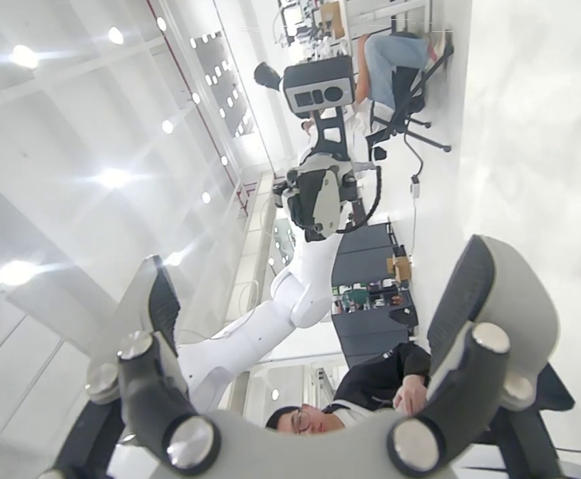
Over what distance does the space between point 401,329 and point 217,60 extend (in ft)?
19.78

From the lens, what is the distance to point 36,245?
11.953ft

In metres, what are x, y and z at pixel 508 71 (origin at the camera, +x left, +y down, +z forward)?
(-0.232, -0.178, 0.295)

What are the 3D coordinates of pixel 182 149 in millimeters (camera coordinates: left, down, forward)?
(1932, -1635, 5459)

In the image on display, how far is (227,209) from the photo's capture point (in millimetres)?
6373

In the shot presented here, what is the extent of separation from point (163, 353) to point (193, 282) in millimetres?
5605

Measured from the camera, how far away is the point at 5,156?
335.2 centimetres

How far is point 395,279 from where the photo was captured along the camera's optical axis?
14.646 ft

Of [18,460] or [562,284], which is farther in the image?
[18,460]

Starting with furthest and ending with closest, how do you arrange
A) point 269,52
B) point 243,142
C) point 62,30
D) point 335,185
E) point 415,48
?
point 243,142, point 269,52, point 62,30, point 415,48, point 335,185

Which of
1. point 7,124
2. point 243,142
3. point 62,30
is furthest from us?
point 243,142

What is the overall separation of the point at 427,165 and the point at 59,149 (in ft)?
14.17

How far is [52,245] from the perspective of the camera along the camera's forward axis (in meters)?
3.66

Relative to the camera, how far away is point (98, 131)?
4217 mm

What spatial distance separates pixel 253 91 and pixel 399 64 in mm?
4528

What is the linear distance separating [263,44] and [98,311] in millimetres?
5263

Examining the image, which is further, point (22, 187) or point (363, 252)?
point (363, 252)

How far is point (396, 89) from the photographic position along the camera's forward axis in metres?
2.04

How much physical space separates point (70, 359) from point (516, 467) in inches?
192.92

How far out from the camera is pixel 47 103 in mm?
3743

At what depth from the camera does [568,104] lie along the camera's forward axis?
22.5cm

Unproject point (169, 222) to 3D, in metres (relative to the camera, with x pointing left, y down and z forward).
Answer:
(1.985, -0.294, 5.034)

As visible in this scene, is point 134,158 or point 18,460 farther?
point 134,158
